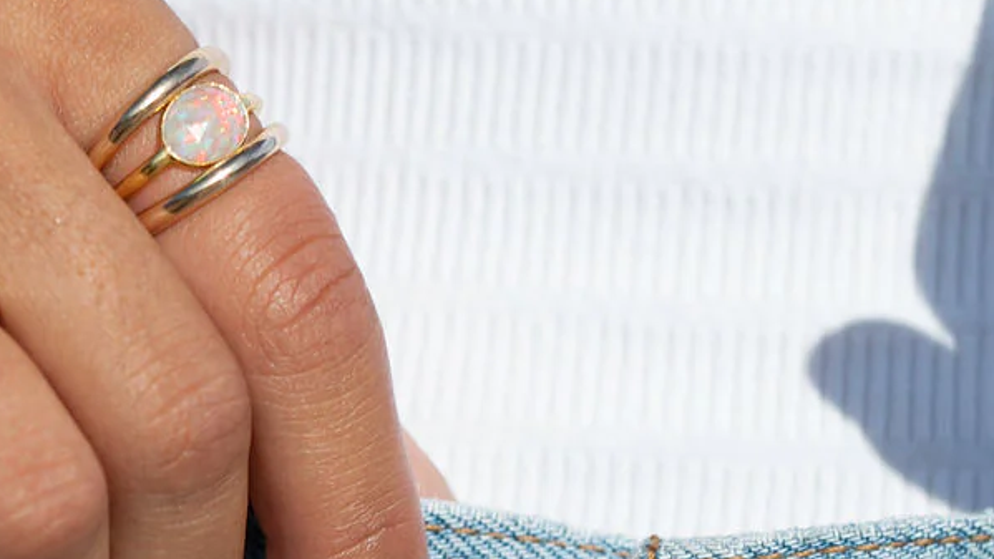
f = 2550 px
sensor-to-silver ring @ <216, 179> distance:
26.3 cm
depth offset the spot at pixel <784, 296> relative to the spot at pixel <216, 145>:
4.8 cm
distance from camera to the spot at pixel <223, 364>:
25.6 cm
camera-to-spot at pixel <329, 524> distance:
26.5 cm
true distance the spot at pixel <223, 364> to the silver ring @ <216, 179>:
2.0 cm
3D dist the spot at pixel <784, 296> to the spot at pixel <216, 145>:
8.7 cm
